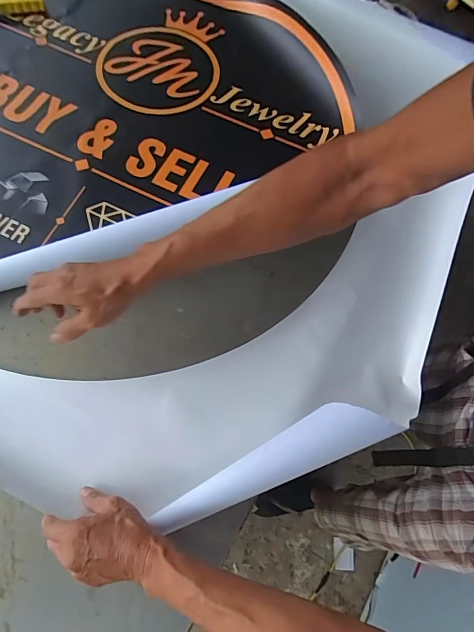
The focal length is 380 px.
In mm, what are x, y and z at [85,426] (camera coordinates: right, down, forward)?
(-204, 151, 480)

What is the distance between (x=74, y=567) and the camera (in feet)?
1.173

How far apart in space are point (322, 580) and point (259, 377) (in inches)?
36.06

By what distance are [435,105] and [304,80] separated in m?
0.561

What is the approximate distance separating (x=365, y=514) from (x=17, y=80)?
1006 millimetres

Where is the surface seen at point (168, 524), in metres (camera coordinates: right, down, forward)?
(-0.081, 0.246, 0.415)

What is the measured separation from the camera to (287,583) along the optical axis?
107.5 centimetres

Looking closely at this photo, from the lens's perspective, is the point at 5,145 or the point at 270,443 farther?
the point at 5,145

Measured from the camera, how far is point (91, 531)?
366mm

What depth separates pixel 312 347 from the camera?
57.7 centimetres

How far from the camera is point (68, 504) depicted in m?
0.431

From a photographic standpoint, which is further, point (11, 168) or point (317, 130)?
point (317, 130)

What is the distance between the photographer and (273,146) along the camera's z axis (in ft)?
2.410

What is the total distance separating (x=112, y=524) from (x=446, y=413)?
0.514 m

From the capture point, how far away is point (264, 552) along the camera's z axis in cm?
109.4

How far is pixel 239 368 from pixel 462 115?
14.66 inches

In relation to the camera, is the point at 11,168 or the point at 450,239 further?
the point at 11,168

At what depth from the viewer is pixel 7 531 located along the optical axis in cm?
42.0

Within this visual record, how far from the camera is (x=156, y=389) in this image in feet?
1.673

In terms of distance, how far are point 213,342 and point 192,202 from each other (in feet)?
0.694

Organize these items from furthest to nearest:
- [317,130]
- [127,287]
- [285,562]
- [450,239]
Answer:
[285,562] > [317,130] > [450,239] > [127,287]

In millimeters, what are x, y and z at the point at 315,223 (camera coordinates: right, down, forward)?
(76, -88, 395)

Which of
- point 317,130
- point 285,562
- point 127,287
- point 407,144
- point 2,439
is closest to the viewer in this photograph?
point 407,144
